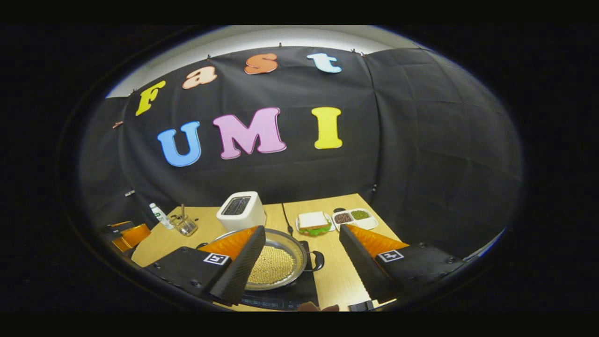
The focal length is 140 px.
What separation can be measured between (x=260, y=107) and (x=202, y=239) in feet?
2.484

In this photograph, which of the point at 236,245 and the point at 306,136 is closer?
the point at 236,245

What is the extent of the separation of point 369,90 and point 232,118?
0.792 meters

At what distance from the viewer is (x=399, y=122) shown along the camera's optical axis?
23.00 inches

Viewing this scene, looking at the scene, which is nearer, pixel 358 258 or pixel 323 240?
pixel 358 258

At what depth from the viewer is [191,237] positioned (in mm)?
450

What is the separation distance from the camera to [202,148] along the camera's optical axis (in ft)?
2.031

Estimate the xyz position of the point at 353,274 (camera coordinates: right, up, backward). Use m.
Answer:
(0.147, -0.296, -0.278)

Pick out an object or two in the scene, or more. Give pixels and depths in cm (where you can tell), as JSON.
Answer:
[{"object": "steel pot", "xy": [281, 262]}, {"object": "divided bean dish", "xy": [353, 217], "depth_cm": 51.4}, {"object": "white toaster", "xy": [241, 209], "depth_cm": 44.5}, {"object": "sandwich plate", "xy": [312, 221], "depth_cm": 47.5}, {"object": "black induction cooktop", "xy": [281, 297]}]

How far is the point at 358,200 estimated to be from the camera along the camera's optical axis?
2.173ft

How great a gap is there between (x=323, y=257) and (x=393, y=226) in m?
0.771

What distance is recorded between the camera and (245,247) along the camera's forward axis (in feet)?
0.307

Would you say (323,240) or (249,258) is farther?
(323,240)

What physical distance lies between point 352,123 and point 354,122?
0.020 metres

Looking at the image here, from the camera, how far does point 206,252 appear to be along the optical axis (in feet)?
0.220

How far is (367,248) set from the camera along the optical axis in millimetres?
86

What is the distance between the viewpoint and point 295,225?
528 mm

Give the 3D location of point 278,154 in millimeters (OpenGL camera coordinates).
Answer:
(-109, 145, -698)
